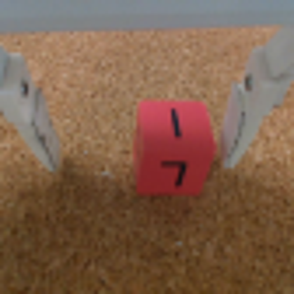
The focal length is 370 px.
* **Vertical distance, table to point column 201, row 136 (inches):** 1.4
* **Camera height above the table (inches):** 6.3
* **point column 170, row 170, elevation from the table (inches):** 0.8
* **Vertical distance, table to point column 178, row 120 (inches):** 1.4
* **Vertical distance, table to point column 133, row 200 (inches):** 0.0
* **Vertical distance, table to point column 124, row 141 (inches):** 0.0
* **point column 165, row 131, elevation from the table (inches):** 1.4
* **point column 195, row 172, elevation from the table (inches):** 0.8
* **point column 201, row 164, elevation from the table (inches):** 1.0
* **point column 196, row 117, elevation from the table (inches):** 1.4
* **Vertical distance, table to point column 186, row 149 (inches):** 1.4
